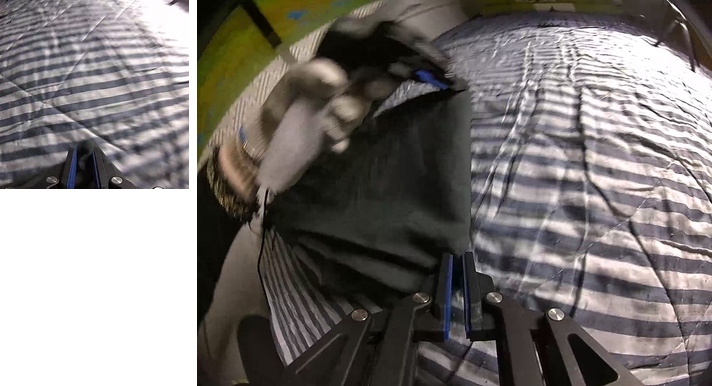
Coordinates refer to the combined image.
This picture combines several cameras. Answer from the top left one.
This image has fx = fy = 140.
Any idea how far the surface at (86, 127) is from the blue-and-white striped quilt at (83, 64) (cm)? The distance is about 9.0 centimeters.
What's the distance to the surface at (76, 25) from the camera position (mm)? It's roughly 241 millimeters from the lens.
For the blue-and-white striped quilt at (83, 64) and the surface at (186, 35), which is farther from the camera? The surface at (186, 35), I'd say.
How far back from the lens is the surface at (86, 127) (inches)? Estimated at 5.9 inches.
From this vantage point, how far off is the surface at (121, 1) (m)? Close to 0.322 meters.
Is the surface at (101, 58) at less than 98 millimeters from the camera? No.
